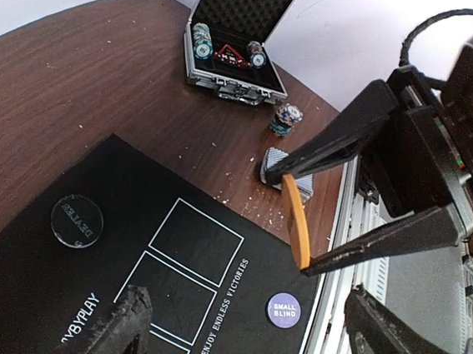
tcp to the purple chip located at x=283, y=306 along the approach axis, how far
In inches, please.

6.1 in

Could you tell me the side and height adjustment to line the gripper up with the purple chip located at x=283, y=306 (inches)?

1.7 in right and 8.5 in down

